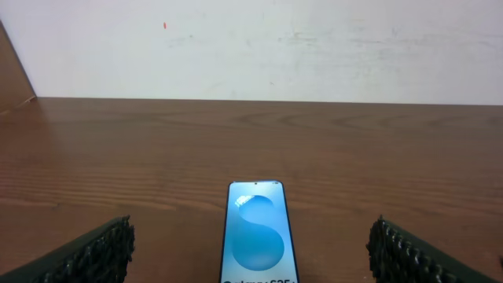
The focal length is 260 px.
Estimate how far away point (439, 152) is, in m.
0.43
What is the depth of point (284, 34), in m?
0.53
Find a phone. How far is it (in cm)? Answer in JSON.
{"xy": [257, 248], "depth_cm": 26.5}
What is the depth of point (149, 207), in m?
0.32
